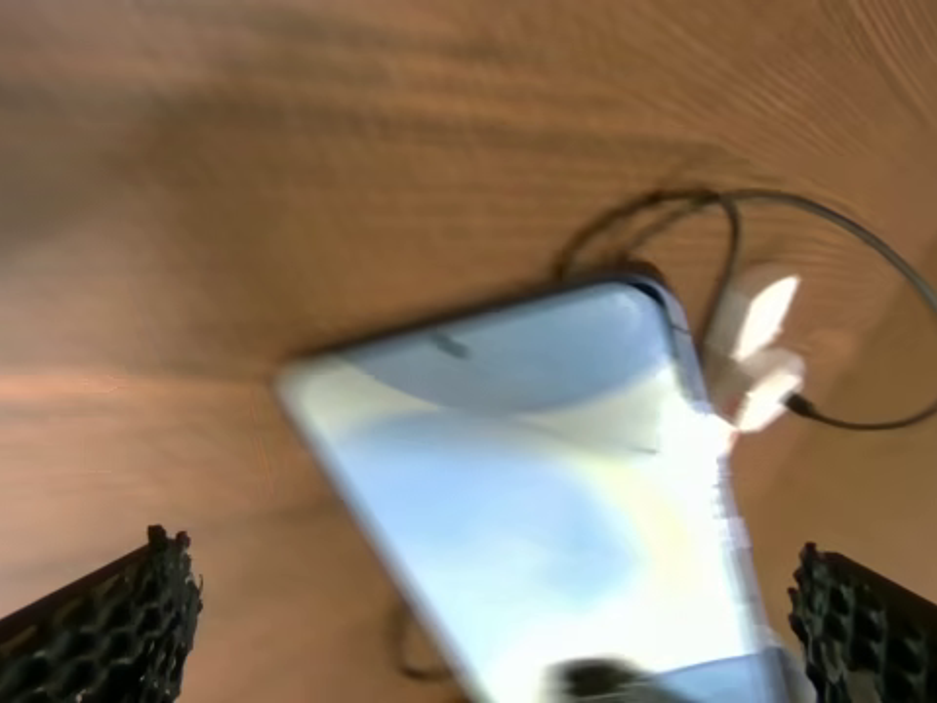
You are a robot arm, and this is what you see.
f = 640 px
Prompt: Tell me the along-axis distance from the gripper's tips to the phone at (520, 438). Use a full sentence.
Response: The approach-axis offset between the TCP and the phone at (520, 438) is 1.1in.

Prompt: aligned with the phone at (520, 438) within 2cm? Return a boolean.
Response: True

